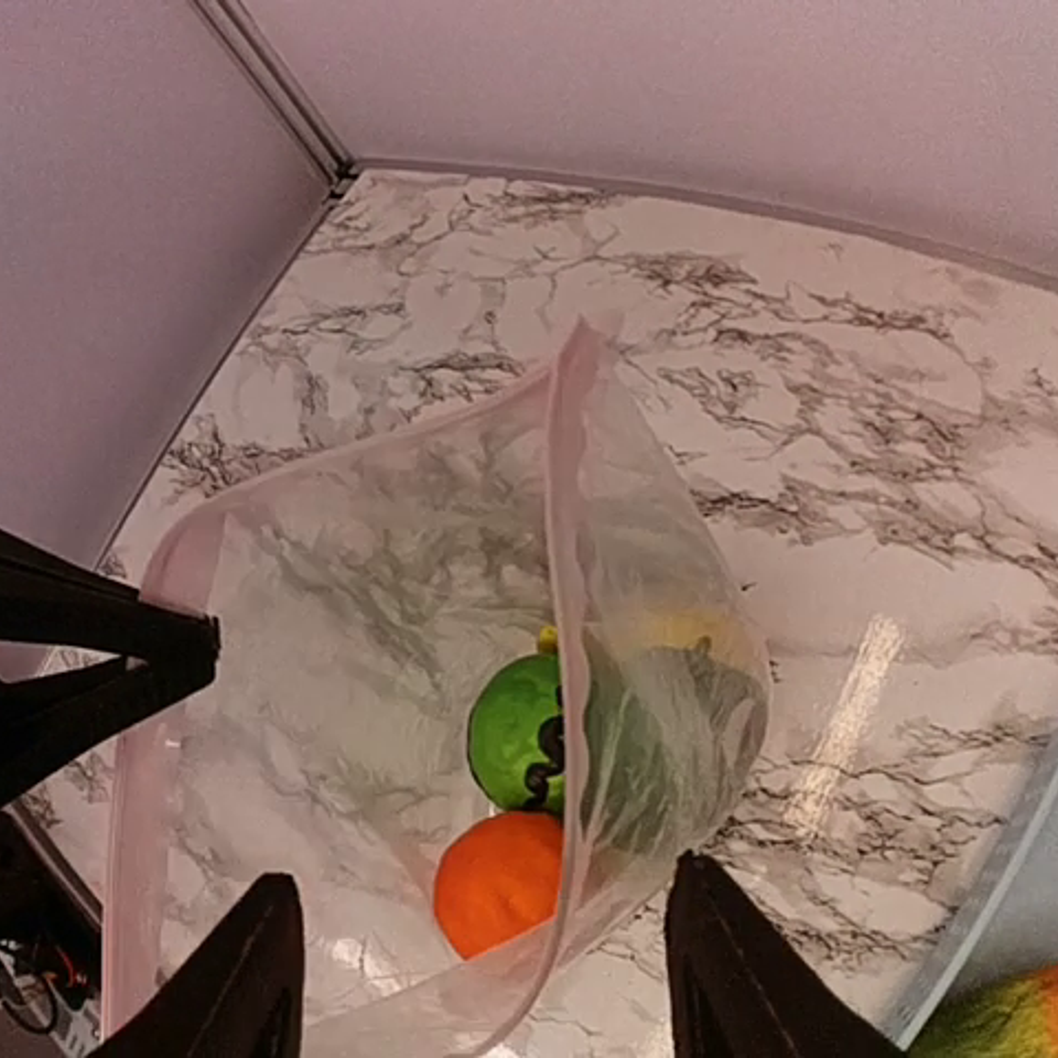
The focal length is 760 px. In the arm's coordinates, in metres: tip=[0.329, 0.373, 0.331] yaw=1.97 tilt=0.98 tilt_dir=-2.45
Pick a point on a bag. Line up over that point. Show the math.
Bag: pixel (378, 574)
Where the gripper would land: (710, 872)
Offset right in the picture ≈ -0.201 m
Offset up in the picture ≈ 0.205 m
Picture right, in the arm's axes = (cos(yaw), sin(yaw)) = (cos(1.97), sin(1.97)) = (-0.389, 0.921)
Picture up, in the arm's axes = (-sin(yaw), cos(yaw)) = (-0.921, -0.389)
Move = offset right * picture right + offset up * picture up = -0.201 * (-0.389, 0.921) + 0.205 * (-0.921, -0.389) = (-0.111, -0.265) m
New position = tip + move = (0.329, 0.373) + (-0.111, -0.265) = (0.218, 0.108) m
Distance to move = sqrt((-0.111)^2 + (-0.265)^2) = 0.287 m
Lined up before the move (within 0.02 m)? 0.287 >= 0.02, so no
